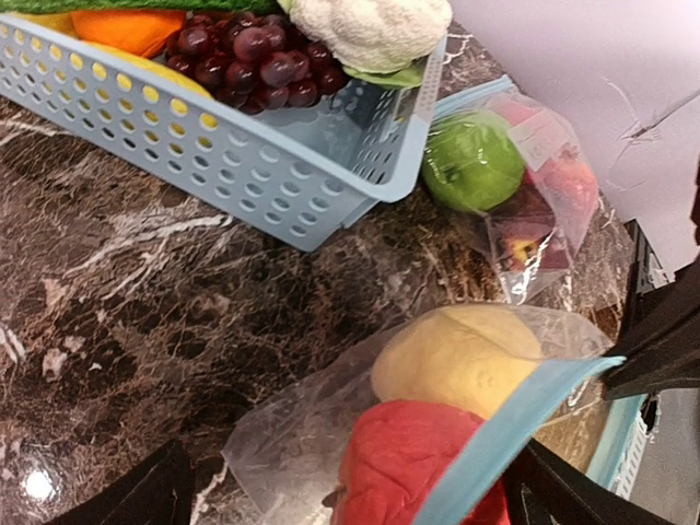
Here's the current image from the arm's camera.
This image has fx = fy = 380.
> Compute the depth of the cauliflower at (x=372, y=26) in camera coordinates. Answer in cm. Answer in a sentence.
The cauliflower at (x=372, y=26) sits 18.4 cm from the camera.
> Compute the depth of the green apple at (x=470, y=162) in camera coordinates. Answer in cm. Answer in a sentence.
The green apple at (x=470, y=162) sits 22.9 cm from the camera.
> Compute the depth of the surface at (x=588, y=142) in camera coordinates. Answer in cm. Answer in a sentence.
The surface at (x=588, y=142) sits 50.4 cm from the camera.
> Compute the depth of the surface at (x=272, y=293) in camera coordinates. Answer in cm. Answer in a sentence.
The surface at (x=272, y=293) sits 20.2 cm from the camera.
> Compute the depth of the surface at (x=21, y=162) in camera coordinates. Answer in cm. Answer in a sentence.
The surface at (x=21, y=162) sits 15.9 cm from the camera.
> Compute the depth of the surface at (x=266, y=26) in camera coordinates. Answer in cm. Answer in a sentence.
The surface at (x=266, y=26) sits 19.9 cm from the camera.
> Measure the straight-line distance from the green apple at (x=470, y=162) to the surface at (x=605, y=178). Answer in cm. Answer in a sentence.
The Euclidean distance from the green apple at (x=470, y=162) to the surface at (x=605, y=178) measures 47.3 cm.
> what depth is the surface at (x=374, y=487) at
Answer in cm. Answer in a sentence.
The surface at (x=374, y=487) has a depth from the camera of 9.7 cm.
